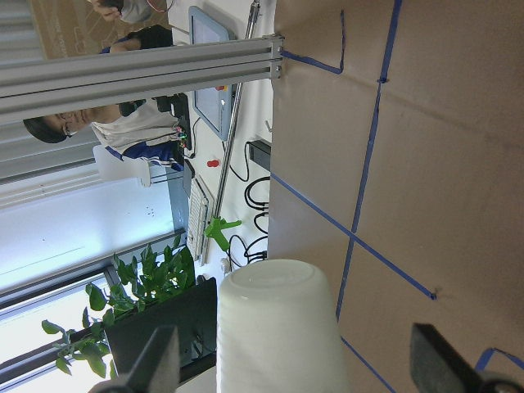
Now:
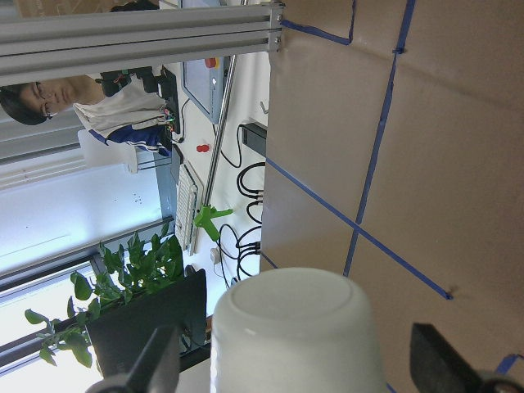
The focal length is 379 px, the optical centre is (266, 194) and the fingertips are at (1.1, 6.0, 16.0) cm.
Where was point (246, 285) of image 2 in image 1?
[243, 270]
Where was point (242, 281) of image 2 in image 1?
[241, 269]
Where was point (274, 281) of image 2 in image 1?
[264, 267]
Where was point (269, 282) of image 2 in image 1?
[260, 268]
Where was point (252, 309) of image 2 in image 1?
[245, 284]
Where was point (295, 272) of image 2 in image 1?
[279, 261]
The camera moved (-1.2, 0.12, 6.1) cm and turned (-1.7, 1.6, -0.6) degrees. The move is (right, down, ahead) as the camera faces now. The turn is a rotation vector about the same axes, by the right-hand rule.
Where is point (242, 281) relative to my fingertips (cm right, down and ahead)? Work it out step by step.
Same point in image 1: (241, 269)
Lens distortion: small
Without the rotation = (241, 269) rotated by (1.7, -1.6, 0.6) degrees = (230, 257)
Disparity in y = 257 - 281 = -24 px
Pixels from centre = 257 - 194 = 63 px
Depth = (focal length * move down - pixels from centre * move ahead) / disparity = (379 * 0.12 - 63 * 6.1) / (-24) = (45.48 - 384.3) / (-24) = -338.82 / (-24) = 14.1 cm
Right of the camera = (x - centre x) * depth / focal length = (242 - 266) * 14.1 / 379 = -0.9 cm
Down from the camera = (y - centre y) * depth / focal length = (281 - 194) * 14.1 / 379 = 3.2 cm
From the fingertips = (right, down, depth) - fingertips = (-0.9, 3.2, 14.1) - (1.1, 6.0, 16.0) = (-2.0, -2.8, -1.9) cm
Is that point where the fingertips would close? no
